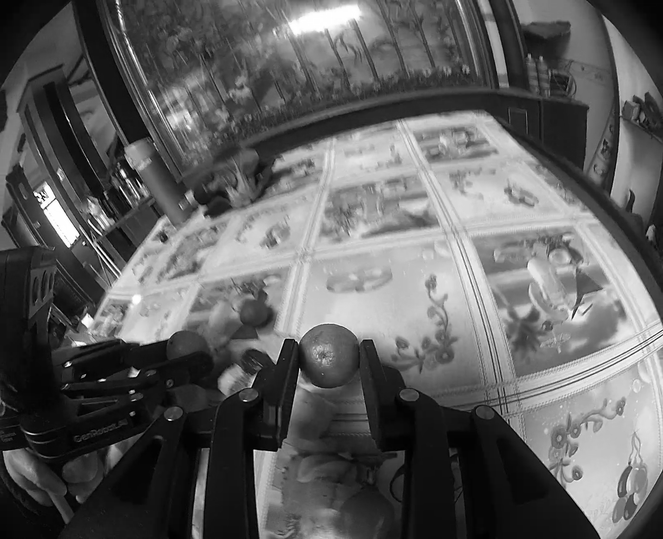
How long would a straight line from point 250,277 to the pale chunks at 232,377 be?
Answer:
126 millimeters
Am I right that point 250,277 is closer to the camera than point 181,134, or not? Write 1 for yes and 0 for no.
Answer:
1
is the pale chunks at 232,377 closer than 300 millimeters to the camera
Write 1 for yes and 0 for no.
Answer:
1
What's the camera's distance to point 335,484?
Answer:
106 millimeters
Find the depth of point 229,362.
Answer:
190 millimeters
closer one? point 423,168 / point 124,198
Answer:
Point 423,168
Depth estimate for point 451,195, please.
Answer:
247 millimeters
